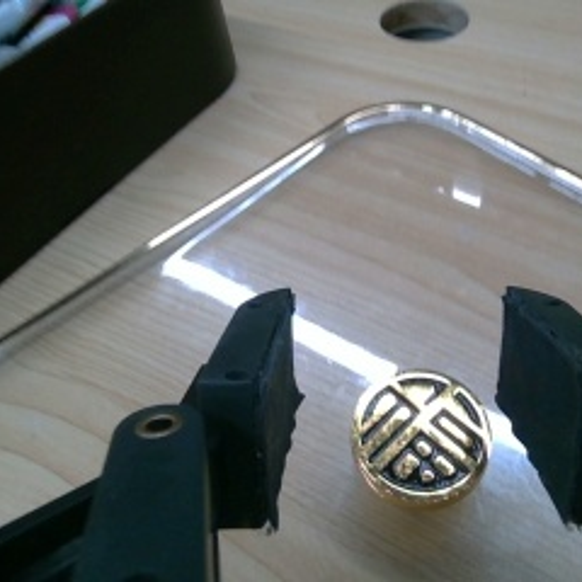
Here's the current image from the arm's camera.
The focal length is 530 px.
The gold knob measures 3.6 cm across.
